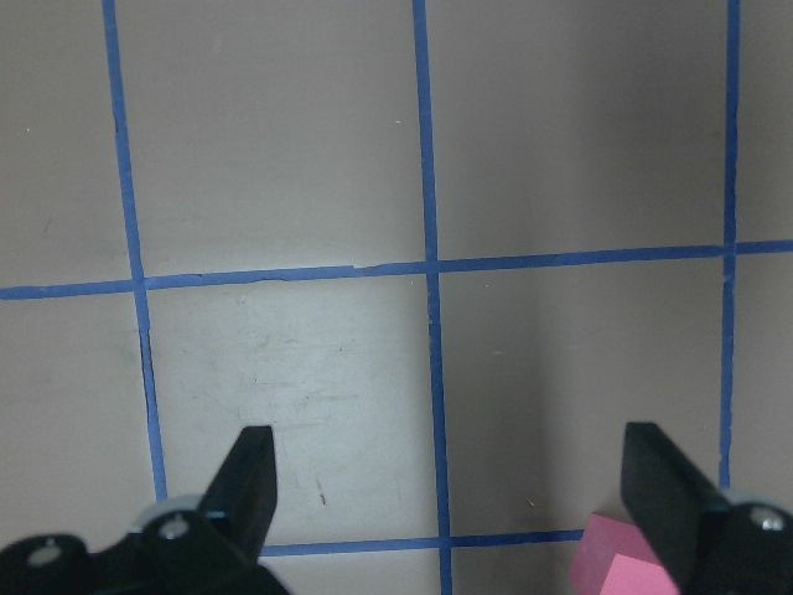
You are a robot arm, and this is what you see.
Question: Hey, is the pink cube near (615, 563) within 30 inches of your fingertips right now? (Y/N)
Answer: Y

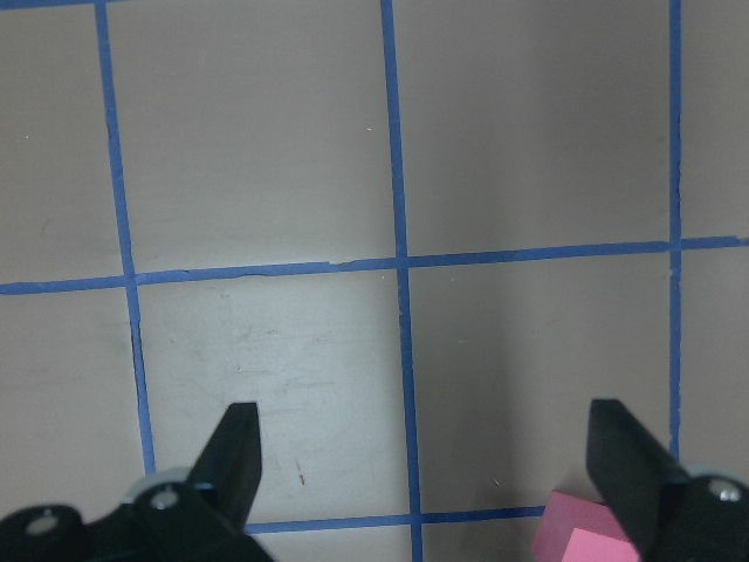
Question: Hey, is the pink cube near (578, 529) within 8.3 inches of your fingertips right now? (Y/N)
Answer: N

